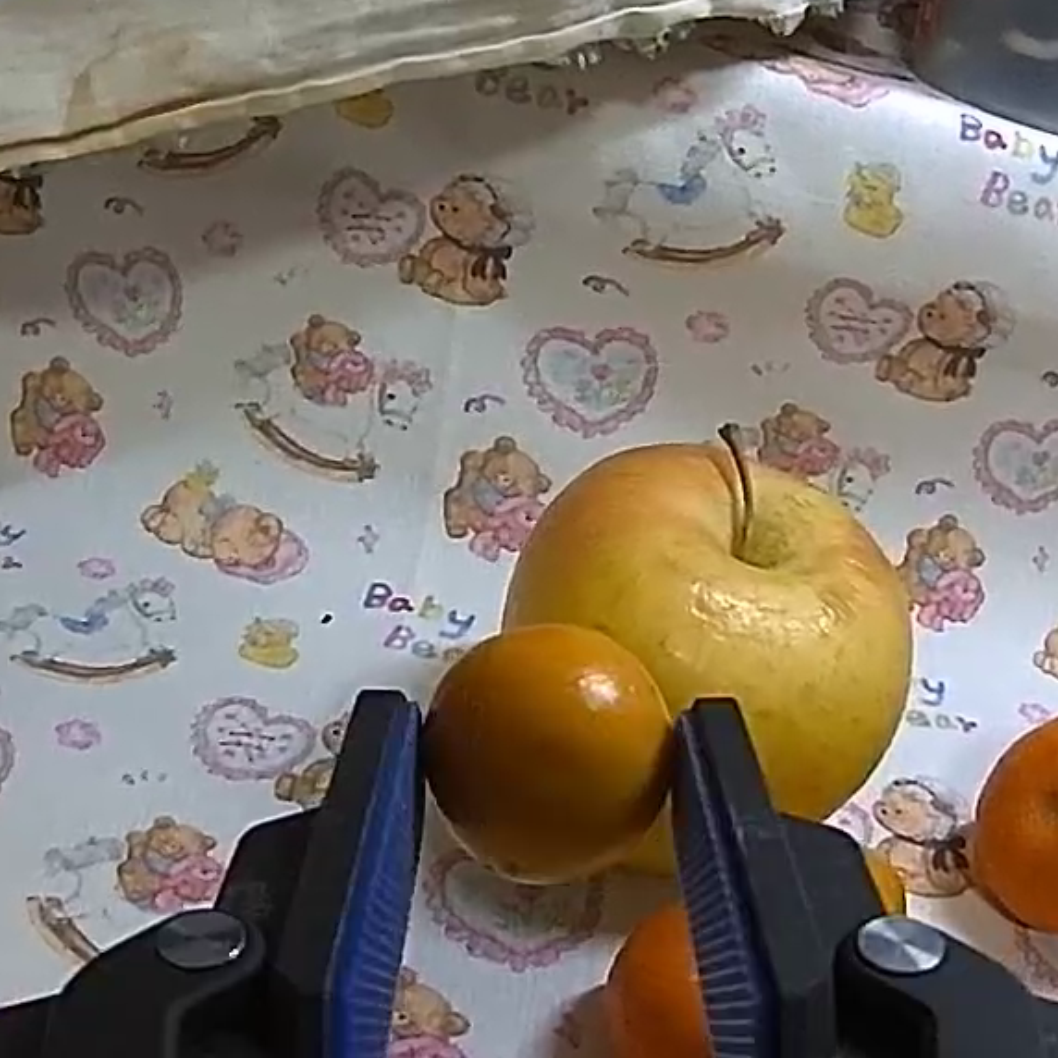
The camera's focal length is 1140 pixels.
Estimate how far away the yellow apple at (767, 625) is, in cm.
23.0
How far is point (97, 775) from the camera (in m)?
0.23
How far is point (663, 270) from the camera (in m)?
0.29
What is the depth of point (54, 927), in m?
0.20
